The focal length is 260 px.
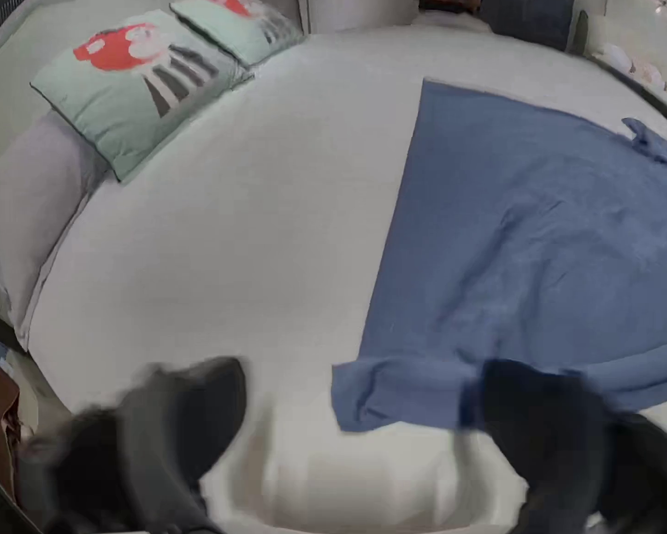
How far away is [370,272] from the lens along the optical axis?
180 millimetres

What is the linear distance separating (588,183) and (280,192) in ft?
1.094

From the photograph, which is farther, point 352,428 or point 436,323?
point 436,323

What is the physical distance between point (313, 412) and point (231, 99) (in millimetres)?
570

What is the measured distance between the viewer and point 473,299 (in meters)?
0.153

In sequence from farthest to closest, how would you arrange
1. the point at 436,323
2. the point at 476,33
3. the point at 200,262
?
1. the point at 476,33
2. the point at 200,262
3. the point at 436,323

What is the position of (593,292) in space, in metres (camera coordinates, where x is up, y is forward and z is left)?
(-0.025, 0.129, -0.191)

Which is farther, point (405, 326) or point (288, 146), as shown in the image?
point (288, 146)

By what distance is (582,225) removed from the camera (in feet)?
0.521

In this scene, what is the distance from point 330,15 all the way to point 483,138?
264.2 cm

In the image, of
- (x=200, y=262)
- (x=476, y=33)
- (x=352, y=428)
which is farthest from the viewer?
(x=476, y=33)

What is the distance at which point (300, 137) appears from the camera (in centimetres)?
29.6

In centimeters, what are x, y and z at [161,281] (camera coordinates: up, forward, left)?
(-1.6, 21.1, 15.9)

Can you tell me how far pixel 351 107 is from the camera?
32.4cm

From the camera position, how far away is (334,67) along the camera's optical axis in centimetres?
47.0

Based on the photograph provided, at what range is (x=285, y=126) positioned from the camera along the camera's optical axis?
0.323m

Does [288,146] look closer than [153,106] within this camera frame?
Yes

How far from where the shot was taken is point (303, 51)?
639mm

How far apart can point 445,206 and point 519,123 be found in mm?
213

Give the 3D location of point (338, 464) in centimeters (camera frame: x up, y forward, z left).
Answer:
(-10.8, 11.9, 0.1)

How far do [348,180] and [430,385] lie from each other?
7.29 inches

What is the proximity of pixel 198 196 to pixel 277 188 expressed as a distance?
10.1 cm

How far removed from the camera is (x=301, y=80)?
439mm
